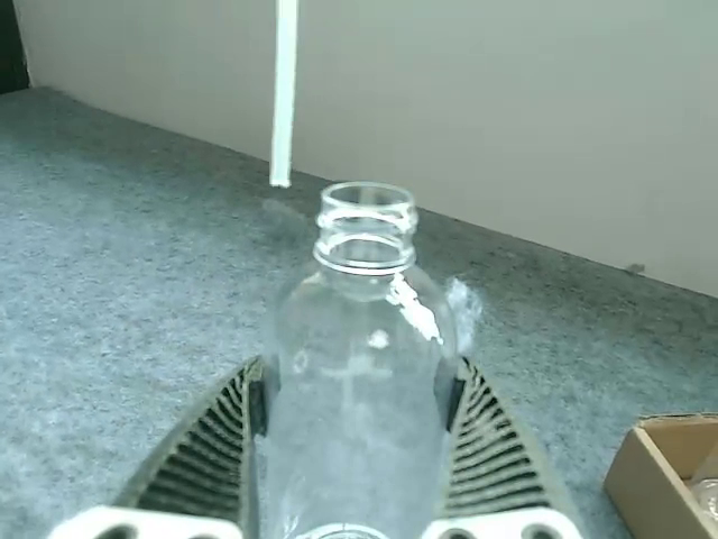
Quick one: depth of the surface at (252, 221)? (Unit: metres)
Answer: 0.417 metres
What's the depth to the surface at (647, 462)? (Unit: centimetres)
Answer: 20.8 centimetres
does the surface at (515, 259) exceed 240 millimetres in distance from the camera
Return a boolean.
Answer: true
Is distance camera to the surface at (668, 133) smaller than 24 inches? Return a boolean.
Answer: true
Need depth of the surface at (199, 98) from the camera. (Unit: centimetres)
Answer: 53.7 centimetres
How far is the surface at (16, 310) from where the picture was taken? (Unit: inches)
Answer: 11.5 inches
